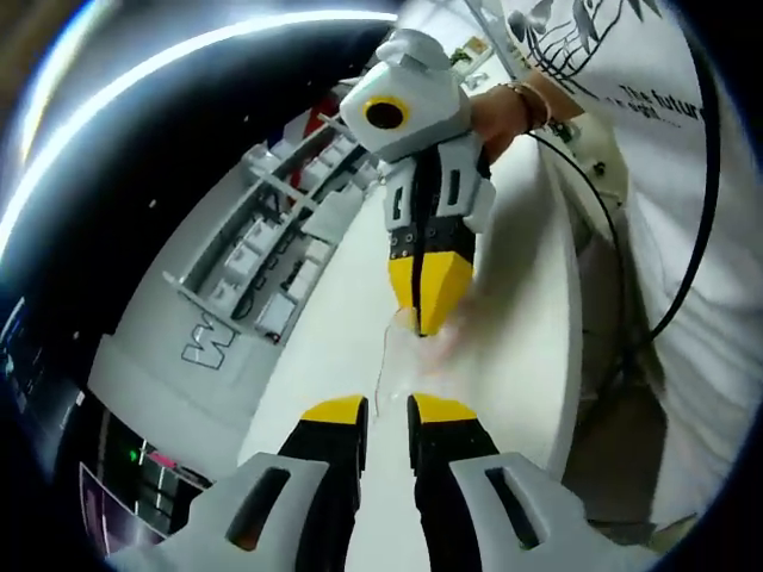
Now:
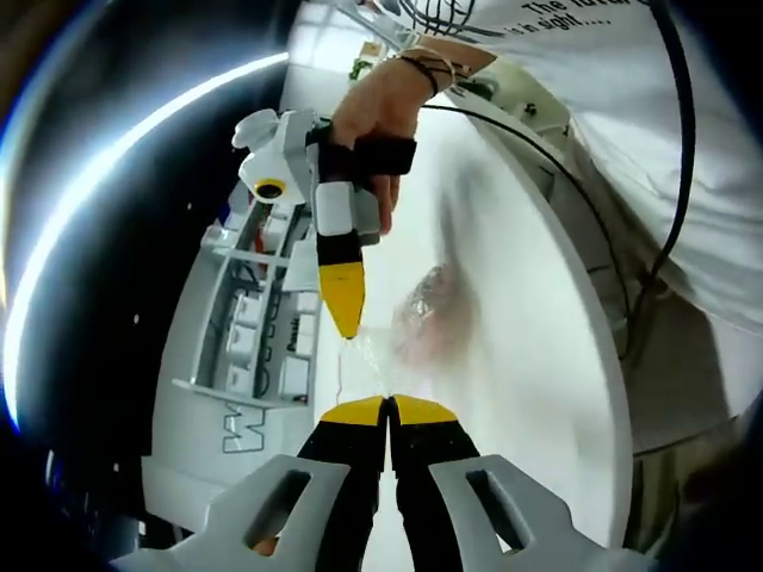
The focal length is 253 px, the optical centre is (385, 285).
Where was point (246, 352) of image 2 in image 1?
[242, 273]
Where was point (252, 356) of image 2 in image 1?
[245, 279]
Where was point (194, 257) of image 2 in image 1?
[230, 168]
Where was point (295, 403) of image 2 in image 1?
[266, 338]
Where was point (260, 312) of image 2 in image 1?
[270, 242]
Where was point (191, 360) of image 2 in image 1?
[187, 260]
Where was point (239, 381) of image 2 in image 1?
[223, 298]
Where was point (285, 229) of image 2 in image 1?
[326, 175]
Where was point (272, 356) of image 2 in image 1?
[263, 287]
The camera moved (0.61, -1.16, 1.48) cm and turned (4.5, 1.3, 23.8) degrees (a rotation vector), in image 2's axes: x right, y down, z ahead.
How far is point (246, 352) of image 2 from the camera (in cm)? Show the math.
Match in image 1: (242, 273)
Lens distortion: too large to triangulate
Estimated depth ~ 202.8 cm
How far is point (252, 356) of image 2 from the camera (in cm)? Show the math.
Match in image 1: (245, 279)
Lens distortion: too large to triangulate
Estimated depth ~ 202.9 cm
